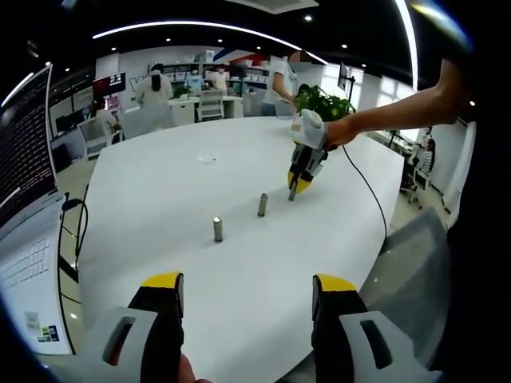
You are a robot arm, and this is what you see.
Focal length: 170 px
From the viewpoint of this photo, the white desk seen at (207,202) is 40.4 centimetres away.
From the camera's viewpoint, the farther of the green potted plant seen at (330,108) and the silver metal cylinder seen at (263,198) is the green potted plant.
